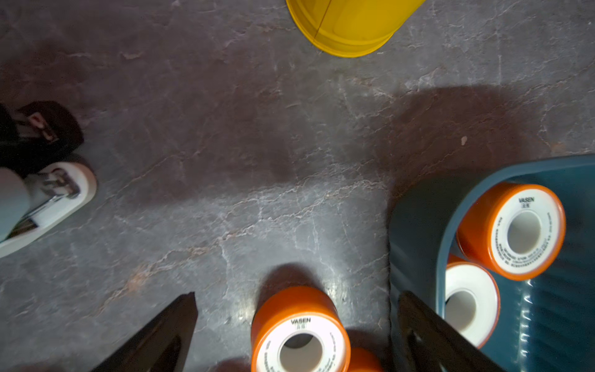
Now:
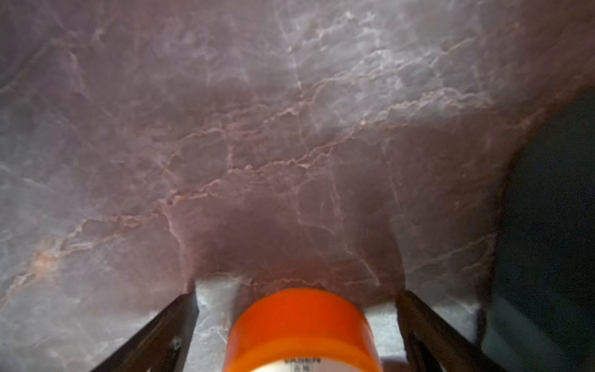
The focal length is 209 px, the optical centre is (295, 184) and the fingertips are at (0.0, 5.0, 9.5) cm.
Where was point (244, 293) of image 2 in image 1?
[263, 292]
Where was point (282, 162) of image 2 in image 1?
[287, 215]
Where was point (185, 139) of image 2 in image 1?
[236, 204]
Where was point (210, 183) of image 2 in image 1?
[248, 227]
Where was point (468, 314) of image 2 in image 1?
[387, 296]
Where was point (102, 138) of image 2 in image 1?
[189, 204]
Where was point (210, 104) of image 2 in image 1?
[252, 187]
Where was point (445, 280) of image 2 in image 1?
[373, 276]
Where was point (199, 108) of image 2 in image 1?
[246, 188]
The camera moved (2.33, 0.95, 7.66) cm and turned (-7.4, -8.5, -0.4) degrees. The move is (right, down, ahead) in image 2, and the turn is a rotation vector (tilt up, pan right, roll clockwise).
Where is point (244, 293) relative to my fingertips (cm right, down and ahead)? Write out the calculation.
Match in image 1: (263, 292)
Lens distortion: small
With the camera's turn undone = (263, 292) rotated by (7.4, 8.5, 0.4) degrees = (295, 259)
Parallax in x = 295 - 244 = 51 px
Pixels from centre = 295 - 295 = 0 px
Depth = (focal length * move right - pixels from centre * move ahead) / parallax = (209 * 2.33 - 0 * 7.66) / 51 = (486.97 - 0) / 51 = 486.97 / 51 = 9.5 cm
Right of the camera ≈ -2.3 cm
Down from the camera ≈ 4.7 cm
From the fingertips = (right, down, depth) - fingertips = (-2.3, 4.7, 9.5) - (0.0, 5.0, 9.5) = (-2.3, -0.3, 0.0) cm
Between the fingers? maybe
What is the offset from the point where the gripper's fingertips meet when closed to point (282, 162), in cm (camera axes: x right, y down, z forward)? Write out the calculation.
Match in image 1: (287, 215)
Lens distortion: small
With the camera's turn undone = (287, 215) rotated by (7.4, 8.5, 0.4) degrees = (318, 188)
Parallax in x = 318 - 282 = 36 px
Pixels from centre = 318 - 295 = 23 px
Depth = (focal length * move right - pixels from centre * move ahead) / parallax = (209 * 2.33 - 23 * 7.66) / 36 = (486.97 - 176.18) / 36 = 310.79 / 36 = 8.6 cm
Right of the camera = (x - centre x) * depth / focal length = (282 - 295) * 8.6 / 209 = -0.5 cm
Down from the camera = (y - centre y) * depth / focal length = (162 - 184) * 8.6 / 209 = -0.9 cm
From the fingertips = (right, down, depth) - fingertips = (-0.5, -0.9, 8.6) - (0.0, 5.0, 9.5) = (-0.5, -5.9, -0.9) cm
Between the fingers? no
